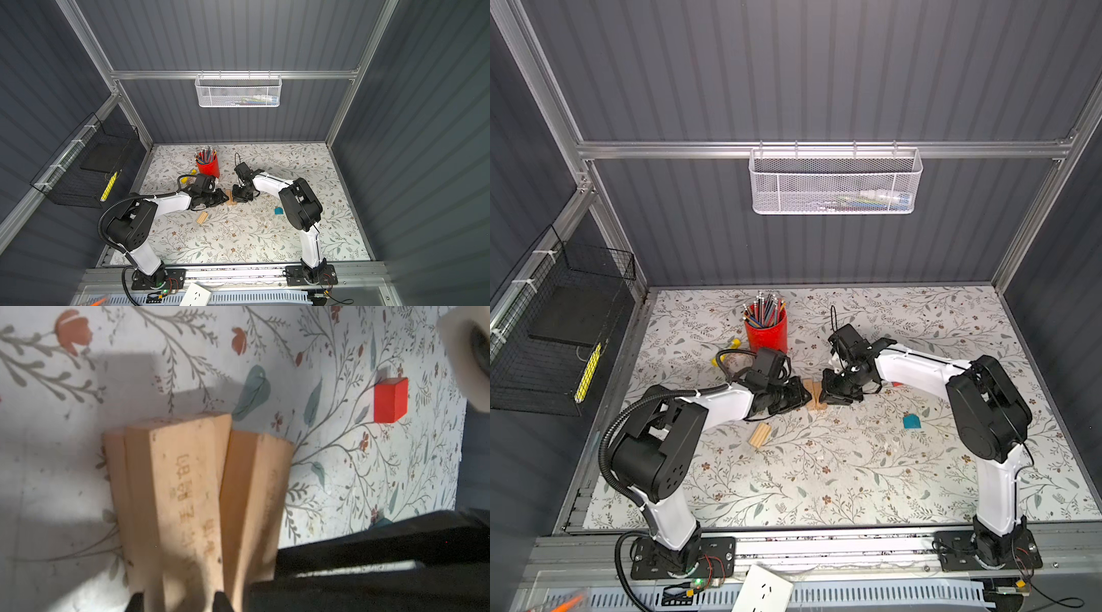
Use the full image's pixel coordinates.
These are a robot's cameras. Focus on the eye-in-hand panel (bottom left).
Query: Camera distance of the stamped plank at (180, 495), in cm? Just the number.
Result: 8.8
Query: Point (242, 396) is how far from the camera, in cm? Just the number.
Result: 14.7
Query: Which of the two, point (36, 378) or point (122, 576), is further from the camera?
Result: point (122, 576)
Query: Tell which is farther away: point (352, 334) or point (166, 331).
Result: point (352, 334)
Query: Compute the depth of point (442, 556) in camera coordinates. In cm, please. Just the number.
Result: 13.1
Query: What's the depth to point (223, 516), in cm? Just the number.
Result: 11.6
